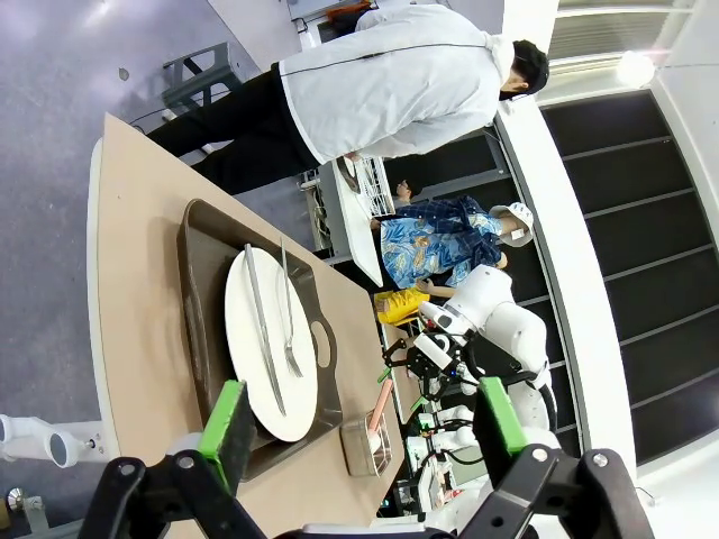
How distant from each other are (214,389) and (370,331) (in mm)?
909

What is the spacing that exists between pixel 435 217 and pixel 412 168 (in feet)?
10.502

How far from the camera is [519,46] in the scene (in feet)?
3.723

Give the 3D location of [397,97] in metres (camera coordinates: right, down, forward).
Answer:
(0.110, -0.505, 1.080)

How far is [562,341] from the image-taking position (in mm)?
4301

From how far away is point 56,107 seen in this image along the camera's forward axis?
3.666 ft

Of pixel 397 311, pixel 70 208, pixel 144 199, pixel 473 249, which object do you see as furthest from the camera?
pixel 397 311

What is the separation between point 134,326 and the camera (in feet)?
0.984

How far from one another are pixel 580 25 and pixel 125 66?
4.328m

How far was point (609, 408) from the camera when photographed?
3.834 metres

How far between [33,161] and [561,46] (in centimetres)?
488.6

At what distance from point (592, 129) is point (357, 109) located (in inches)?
176.02

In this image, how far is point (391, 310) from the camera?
242.7 centimetres

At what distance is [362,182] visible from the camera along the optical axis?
193.0 centimetres

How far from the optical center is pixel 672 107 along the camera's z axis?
380.1 cm

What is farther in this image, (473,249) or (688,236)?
(688,236)

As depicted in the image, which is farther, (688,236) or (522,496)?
(688,236)

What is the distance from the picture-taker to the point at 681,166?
3.846 metres

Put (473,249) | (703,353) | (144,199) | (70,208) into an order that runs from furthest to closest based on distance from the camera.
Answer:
(703,353) > (473,249) > (70,208) > (144,199)

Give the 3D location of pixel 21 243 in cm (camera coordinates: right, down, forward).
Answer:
(-100.9, -9.7, 92.7)

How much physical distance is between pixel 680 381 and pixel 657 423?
0.563 meters

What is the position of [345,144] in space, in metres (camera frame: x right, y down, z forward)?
(-0.039, -0.399, 1.200)

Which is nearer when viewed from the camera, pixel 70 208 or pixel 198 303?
pixel 198 303
